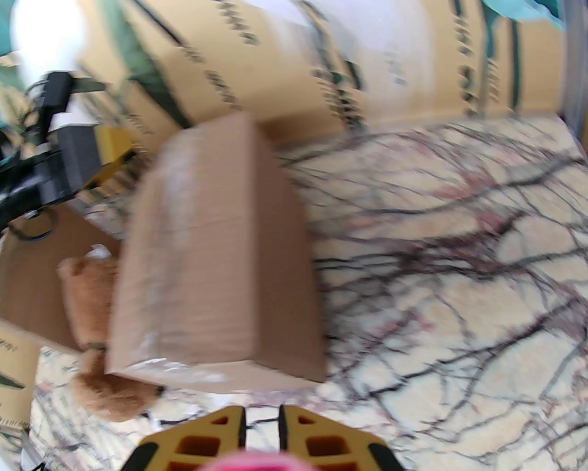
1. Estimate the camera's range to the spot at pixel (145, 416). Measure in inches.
14.2 inches
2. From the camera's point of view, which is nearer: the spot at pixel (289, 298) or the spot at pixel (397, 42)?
the spot at pixel (289, 298)
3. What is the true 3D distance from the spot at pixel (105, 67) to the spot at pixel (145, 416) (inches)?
21.6 inches
